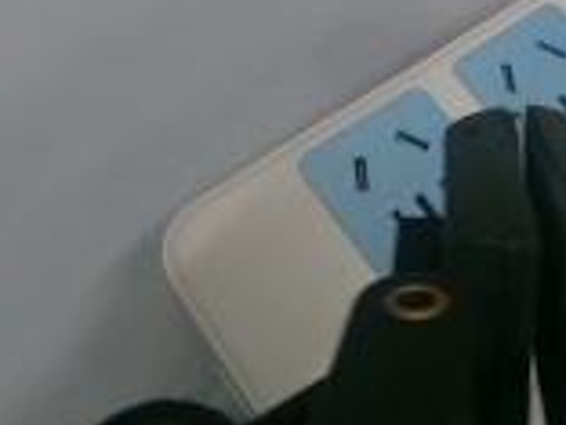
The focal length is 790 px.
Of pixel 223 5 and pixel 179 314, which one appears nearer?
pixel 179 314

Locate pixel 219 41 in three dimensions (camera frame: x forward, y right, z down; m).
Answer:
(0.214, -0.016, -0.046)

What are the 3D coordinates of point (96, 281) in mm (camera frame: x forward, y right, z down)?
(193, -41, 15)

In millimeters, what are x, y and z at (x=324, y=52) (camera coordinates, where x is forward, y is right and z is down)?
(211, 11, -43)

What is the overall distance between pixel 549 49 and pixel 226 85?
8.4 cm

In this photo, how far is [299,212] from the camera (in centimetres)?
16.6

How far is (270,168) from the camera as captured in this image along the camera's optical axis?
0.169 meters

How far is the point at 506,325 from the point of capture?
78 millimetres

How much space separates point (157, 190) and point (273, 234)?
4.6 centimetres

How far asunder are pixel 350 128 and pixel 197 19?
0.221 feet

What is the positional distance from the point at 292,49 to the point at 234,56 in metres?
0.015

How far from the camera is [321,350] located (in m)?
0.156

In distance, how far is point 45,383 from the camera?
18.6 centimetres

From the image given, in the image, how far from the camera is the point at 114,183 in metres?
0.201

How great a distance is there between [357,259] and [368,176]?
1.8 centimetres

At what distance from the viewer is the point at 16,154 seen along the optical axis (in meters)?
0.205

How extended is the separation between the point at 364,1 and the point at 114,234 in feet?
0.295

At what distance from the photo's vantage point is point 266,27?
0.705ft

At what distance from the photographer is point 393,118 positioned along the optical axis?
0.564 ft
